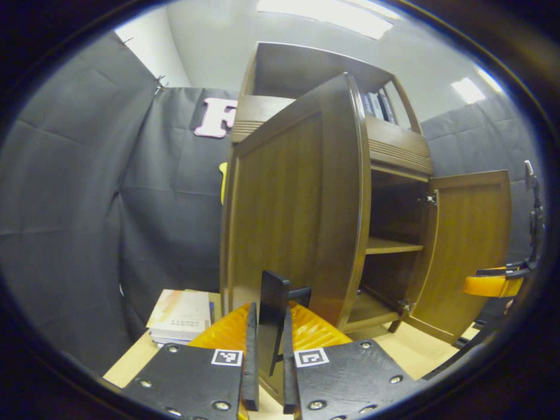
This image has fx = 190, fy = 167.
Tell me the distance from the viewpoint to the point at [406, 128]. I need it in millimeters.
510
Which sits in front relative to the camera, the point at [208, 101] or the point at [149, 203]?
point at [149, 203]
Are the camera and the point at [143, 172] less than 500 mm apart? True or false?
False.
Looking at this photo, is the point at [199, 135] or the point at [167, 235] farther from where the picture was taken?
point at [199, 135]
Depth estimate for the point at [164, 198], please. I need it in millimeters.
758
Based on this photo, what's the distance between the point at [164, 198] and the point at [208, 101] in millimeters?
720
